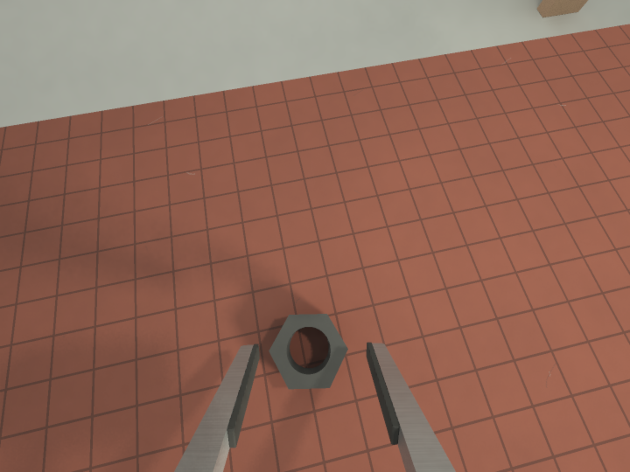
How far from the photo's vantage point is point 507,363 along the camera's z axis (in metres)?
0.17

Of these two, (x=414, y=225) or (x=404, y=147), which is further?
(x=404, y=147)

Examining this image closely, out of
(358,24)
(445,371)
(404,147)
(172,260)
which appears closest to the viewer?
(445,371)

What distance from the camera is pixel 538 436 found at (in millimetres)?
153

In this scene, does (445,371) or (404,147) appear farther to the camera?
(404,147)

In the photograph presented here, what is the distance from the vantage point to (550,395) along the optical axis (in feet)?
0.52

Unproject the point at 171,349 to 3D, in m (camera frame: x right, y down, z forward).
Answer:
(-0.090, 0.071, 0.167)

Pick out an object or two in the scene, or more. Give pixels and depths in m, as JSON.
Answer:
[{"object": "nut", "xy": [300, 372], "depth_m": 0.145}]

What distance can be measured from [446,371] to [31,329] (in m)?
0.27

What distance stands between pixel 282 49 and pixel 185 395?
1429mm

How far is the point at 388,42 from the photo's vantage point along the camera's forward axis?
123.5cm

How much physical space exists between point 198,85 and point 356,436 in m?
1.37

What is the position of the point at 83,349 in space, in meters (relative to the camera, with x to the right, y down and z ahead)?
(-0.146, 0.071, 0.167)

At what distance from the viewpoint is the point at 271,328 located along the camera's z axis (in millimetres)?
171

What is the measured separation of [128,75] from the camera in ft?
3.83

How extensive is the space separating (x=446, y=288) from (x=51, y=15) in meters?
2.07

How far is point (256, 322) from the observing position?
0.564 feet

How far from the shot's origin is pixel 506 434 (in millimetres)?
154
